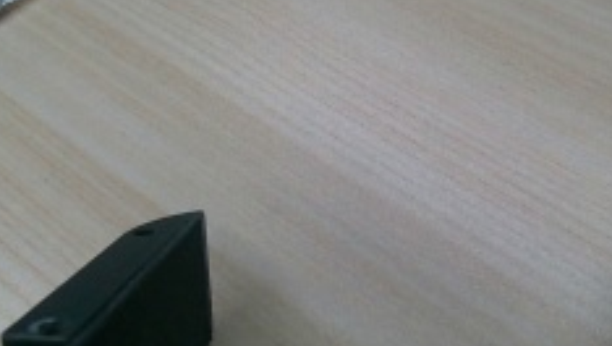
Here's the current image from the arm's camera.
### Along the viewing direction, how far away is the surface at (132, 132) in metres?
0.131 m

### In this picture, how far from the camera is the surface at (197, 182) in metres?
0.123 m

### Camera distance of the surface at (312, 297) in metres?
0.107 m

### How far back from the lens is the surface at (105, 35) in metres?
0.148 m

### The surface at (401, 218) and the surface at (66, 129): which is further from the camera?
the surface at (66, 129)

